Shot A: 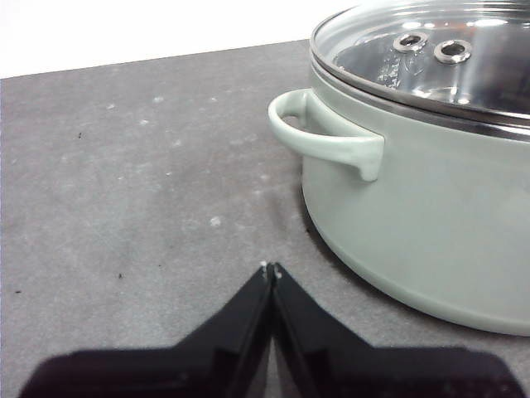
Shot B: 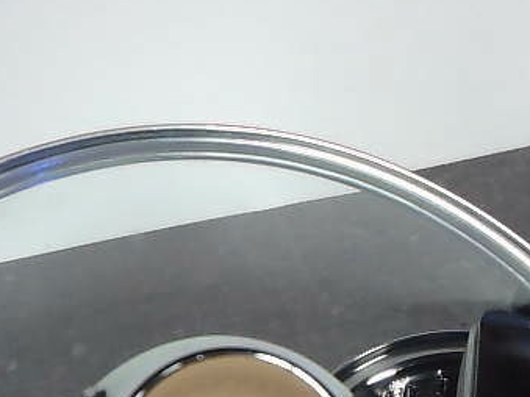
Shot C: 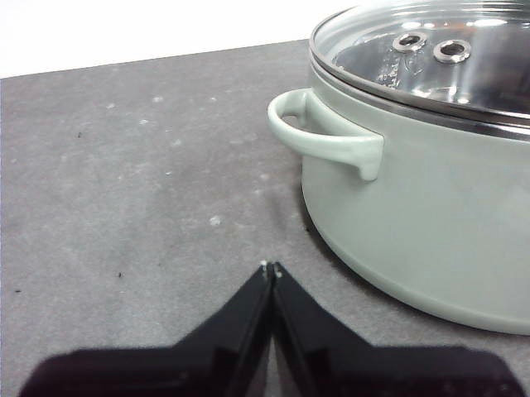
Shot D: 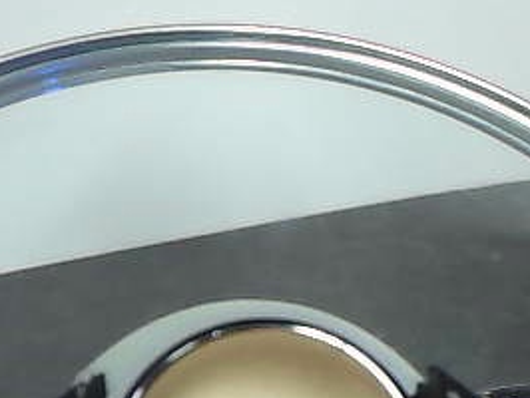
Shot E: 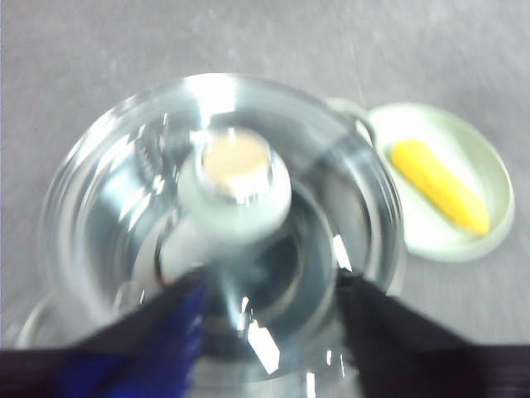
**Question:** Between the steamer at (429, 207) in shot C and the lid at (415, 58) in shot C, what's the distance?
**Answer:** 16.9 centimeters.

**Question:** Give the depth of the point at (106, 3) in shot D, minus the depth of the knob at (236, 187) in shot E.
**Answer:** 55.6 centimeters.

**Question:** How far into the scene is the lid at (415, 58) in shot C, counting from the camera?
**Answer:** 29.8 centimeters.

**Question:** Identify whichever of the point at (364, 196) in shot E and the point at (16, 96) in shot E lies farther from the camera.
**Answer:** The point at (16, 96) in shot E.

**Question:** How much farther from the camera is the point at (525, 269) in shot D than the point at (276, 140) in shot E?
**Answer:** 47.2 centimeters.

